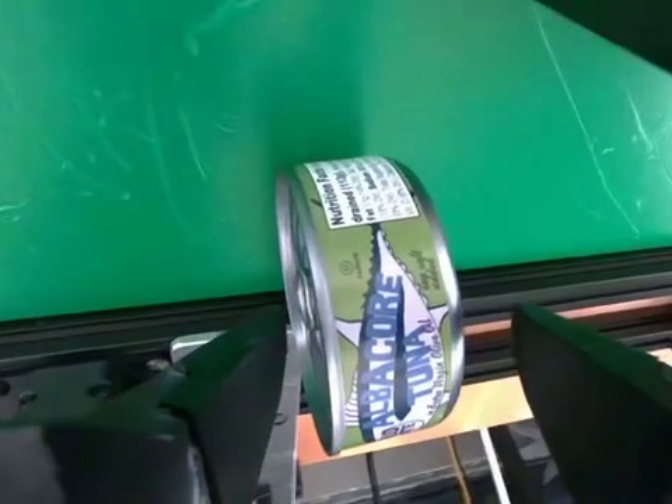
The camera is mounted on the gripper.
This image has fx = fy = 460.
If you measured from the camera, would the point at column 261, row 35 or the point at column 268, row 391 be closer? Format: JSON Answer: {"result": "point at column 268, row 391"}
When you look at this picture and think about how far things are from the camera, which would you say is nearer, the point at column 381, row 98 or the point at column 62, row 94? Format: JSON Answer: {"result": "point at column 62, row 94"}
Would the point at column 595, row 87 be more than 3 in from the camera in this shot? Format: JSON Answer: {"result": true}
